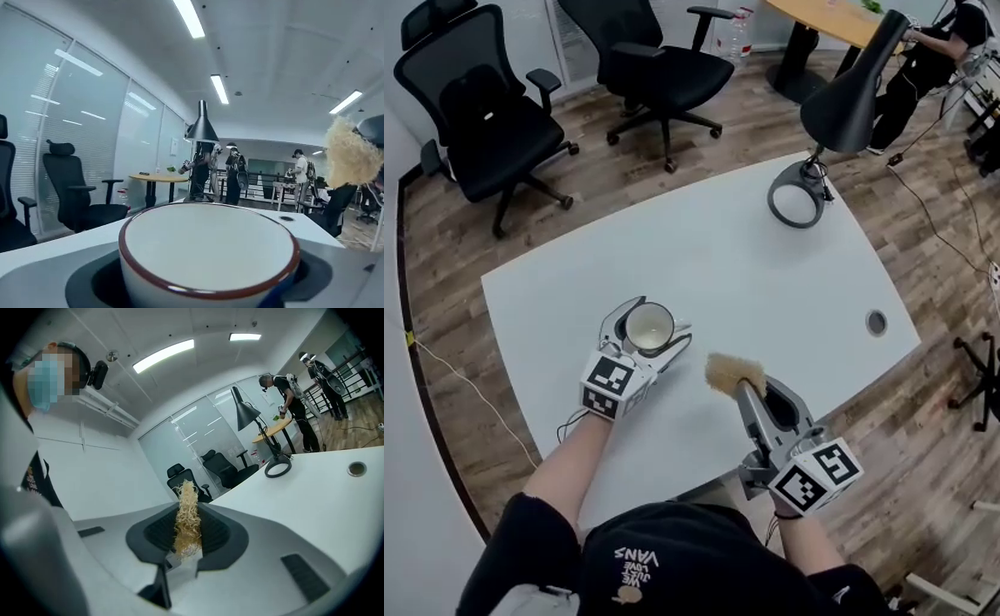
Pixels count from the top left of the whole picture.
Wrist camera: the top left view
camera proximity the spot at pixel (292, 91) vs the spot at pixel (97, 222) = spot at pixel (97, 222)
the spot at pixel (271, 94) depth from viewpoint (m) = 3.83
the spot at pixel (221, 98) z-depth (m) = 3.38
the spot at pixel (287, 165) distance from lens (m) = 4.55
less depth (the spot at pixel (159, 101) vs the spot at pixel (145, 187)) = spot at pixel (145, 187)
